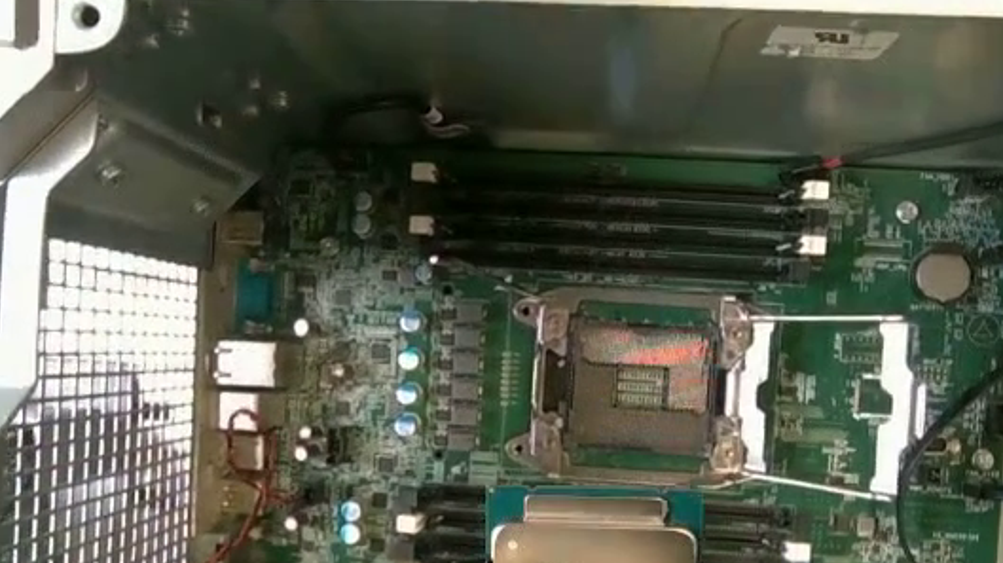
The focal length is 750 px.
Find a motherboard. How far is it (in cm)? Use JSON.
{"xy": [459, 334], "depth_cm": 30.0}
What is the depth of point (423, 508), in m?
0.300
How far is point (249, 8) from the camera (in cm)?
16.3
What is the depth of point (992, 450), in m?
0.292
